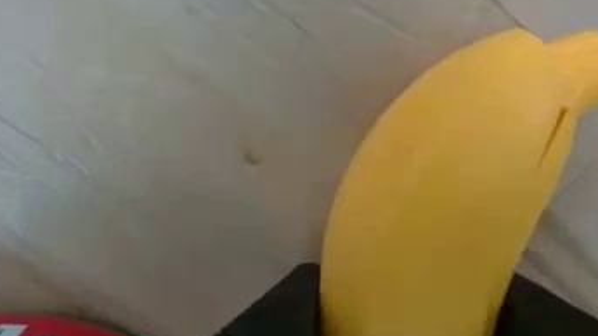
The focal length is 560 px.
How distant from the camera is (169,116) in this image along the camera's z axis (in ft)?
0.34

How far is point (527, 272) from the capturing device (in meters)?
0.11

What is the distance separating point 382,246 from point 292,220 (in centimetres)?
3.2

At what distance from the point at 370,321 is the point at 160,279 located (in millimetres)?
50

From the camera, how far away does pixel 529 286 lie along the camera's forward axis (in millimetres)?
89

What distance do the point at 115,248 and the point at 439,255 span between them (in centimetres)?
6.5

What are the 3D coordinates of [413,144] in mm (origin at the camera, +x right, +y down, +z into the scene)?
(17, -3, 81)

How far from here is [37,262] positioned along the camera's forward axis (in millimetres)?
113

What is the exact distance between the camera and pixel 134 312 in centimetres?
11.6

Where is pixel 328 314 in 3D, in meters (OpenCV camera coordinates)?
(0.005, 0.023, 0.089)

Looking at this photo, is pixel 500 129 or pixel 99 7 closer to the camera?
pixel 500 129

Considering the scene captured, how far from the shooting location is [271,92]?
10.3cm

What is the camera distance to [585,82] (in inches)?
3.15

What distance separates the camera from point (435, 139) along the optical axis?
0.08 metres

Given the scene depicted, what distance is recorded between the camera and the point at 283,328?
76 mm

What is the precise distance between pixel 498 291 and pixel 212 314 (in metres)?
0.06

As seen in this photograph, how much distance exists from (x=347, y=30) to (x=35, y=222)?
0.07 meters

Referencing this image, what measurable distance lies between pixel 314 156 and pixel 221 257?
28 mm

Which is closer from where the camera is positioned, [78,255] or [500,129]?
[500,129]

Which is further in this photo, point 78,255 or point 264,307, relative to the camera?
point 78,255

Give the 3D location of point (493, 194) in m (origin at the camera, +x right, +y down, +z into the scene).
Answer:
(0.027, 0.004, 0.077)
